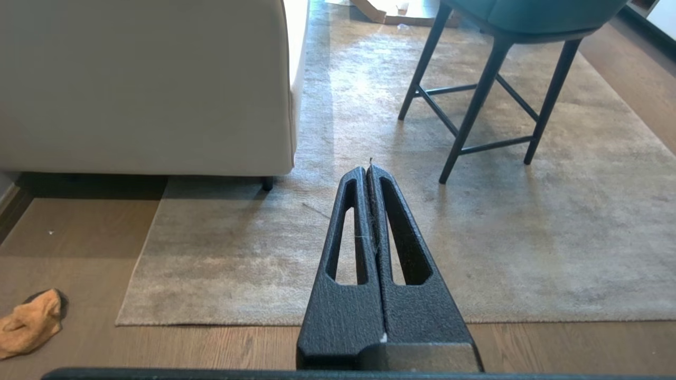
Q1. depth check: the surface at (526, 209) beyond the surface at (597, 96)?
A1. No.

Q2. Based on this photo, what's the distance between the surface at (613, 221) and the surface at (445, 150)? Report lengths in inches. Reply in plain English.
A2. 24.2 inches

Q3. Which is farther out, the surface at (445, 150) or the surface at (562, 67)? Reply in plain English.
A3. The surface at (445, 150) is further away.

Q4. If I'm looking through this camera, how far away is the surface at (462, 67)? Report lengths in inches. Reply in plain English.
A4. Close to 67.4 inches.

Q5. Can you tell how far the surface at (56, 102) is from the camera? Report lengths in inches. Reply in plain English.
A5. The camera is 30.8 inches from the surface at (56, 102).

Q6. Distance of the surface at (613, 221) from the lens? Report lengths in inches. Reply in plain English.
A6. Around 46.1 inches.

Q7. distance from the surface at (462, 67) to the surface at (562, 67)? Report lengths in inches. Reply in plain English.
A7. It's about 28.6 inches.

